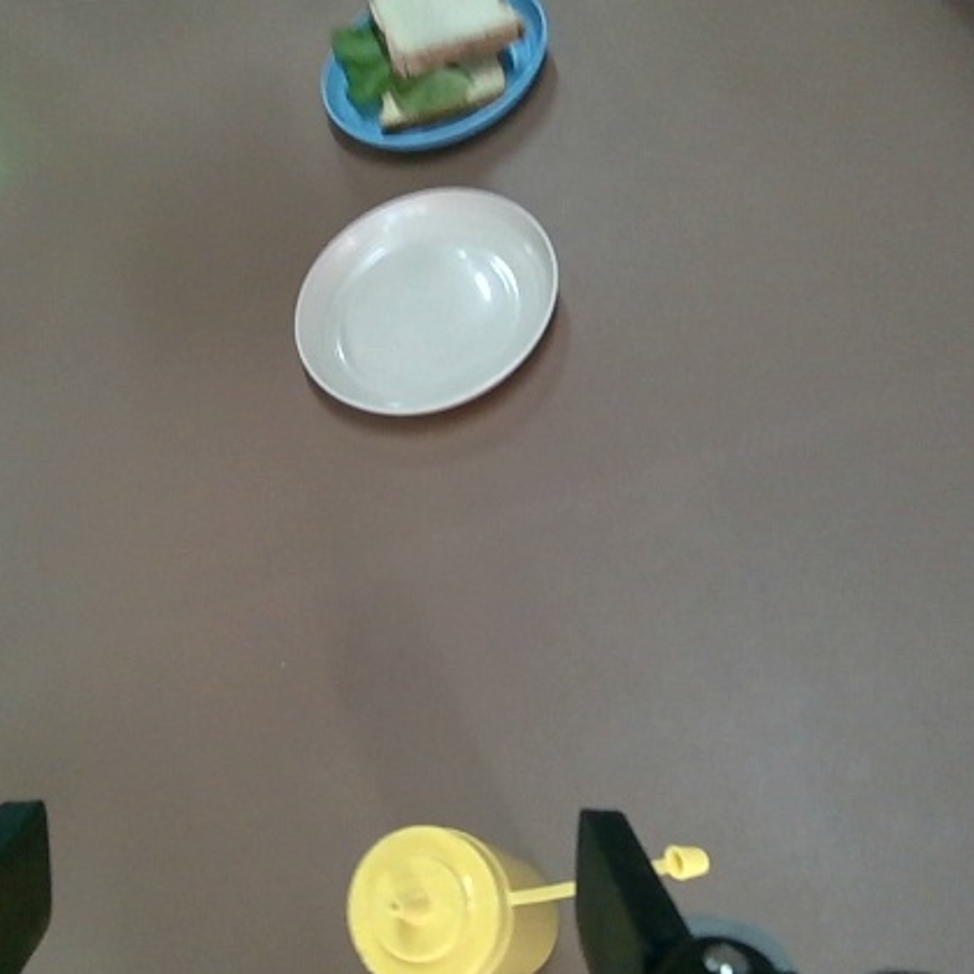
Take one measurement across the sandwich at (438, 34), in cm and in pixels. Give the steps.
Actual size: about 15.1 cm
Edges: (345, 69), (509, 9)
Size in the image = sqrt((509 - 345)^2 + (69 - 9)^2) = 175 px
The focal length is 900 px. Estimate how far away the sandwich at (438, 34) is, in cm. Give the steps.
Distance = focal length * actual size / size in the image = 900 * 15.1 / 175 = 77.7 cm
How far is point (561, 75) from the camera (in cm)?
75.5
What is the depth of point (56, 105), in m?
0.968
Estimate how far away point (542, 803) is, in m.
0.505
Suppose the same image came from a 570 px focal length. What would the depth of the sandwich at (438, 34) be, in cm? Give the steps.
Distance = focal length * actual size / size in the image = 570 * 15.1 / 175 = 49.2 cm
